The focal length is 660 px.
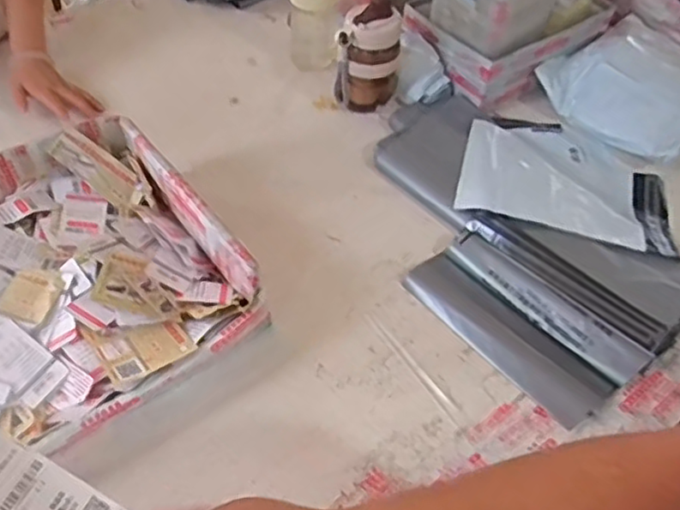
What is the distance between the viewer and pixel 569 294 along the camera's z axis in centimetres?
84.9

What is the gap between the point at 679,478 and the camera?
383mm

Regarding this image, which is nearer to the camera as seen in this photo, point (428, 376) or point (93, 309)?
point (93, 309)

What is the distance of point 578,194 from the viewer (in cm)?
96.5

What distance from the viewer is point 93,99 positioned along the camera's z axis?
1.044m

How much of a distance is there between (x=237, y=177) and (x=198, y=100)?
20.6 centimetres

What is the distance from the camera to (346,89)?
1.060 meters

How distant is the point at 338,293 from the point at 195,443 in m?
0.266

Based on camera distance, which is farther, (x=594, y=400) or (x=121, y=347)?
(x=594, y=400)

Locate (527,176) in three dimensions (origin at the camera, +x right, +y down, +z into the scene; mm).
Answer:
(263, -111, 979)

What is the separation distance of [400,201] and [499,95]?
0.865ft

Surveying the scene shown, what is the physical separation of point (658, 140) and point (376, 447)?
0.657m

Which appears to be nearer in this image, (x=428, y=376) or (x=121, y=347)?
(x=121, y=347)

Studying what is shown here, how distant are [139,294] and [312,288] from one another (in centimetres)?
23.4

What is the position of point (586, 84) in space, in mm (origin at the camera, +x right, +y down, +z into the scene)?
(381, -266, 1088)

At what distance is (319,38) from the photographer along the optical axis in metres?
1.108

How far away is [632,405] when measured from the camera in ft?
2.613

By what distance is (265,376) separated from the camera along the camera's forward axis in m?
0.773

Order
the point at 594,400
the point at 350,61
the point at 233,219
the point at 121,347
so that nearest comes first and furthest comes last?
1. the point at 121,347
2. the point at 594,400
3. the point at 233,219
4. the point at 350,61

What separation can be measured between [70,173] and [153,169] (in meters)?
0.115

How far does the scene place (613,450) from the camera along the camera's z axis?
1.324 ft

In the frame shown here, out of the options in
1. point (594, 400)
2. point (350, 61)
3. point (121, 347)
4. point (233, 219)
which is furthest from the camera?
point (350, 61)

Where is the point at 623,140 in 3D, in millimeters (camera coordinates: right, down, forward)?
(425, -173, 1057)
